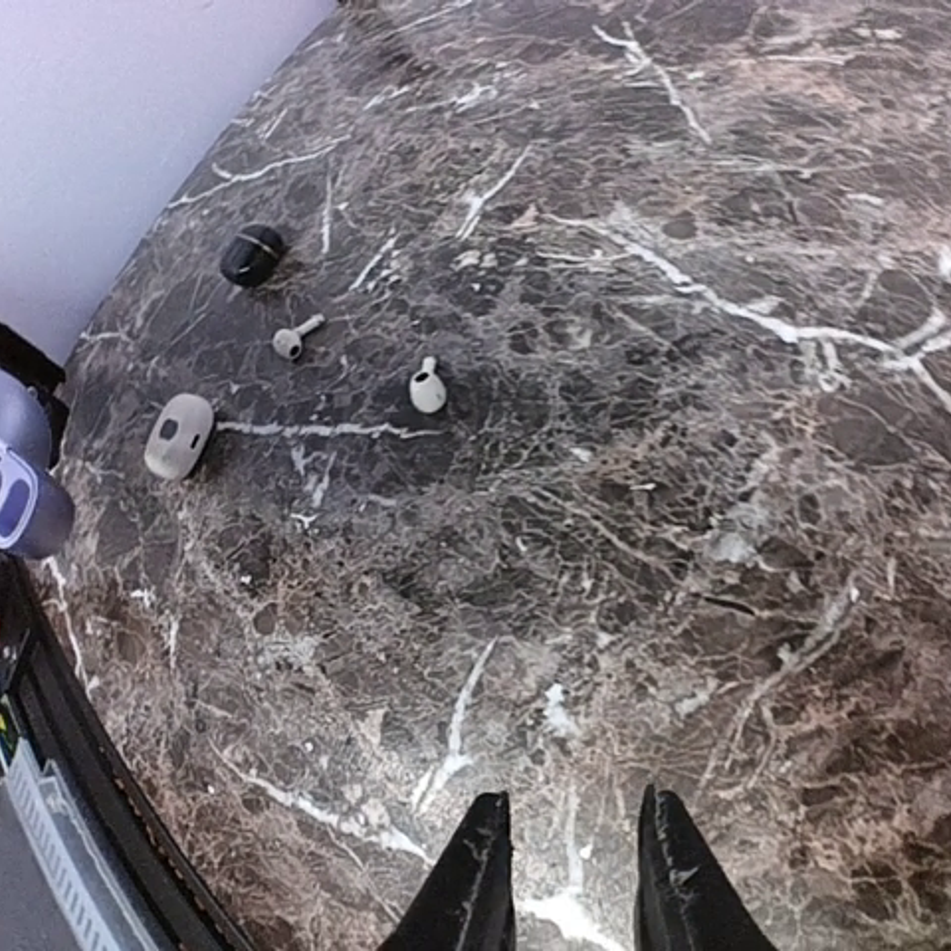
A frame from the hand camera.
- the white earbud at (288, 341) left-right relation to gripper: left
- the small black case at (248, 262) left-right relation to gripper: left
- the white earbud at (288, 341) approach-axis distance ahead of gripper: 285 mm
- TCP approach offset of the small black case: 358 mm
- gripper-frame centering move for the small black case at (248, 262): left: 215 mm and up: 43 mm
